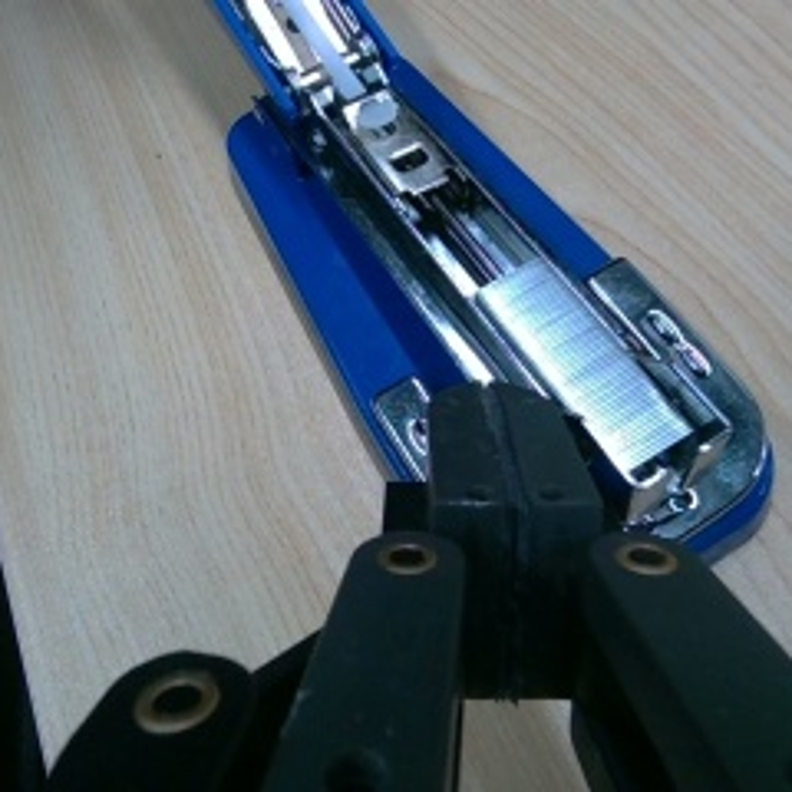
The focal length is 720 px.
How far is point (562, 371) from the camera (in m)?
0.094
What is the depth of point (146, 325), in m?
0.155
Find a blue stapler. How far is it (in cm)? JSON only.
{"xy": [457, 285], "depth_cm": 12.0}
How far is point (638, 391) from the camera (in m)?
0.105
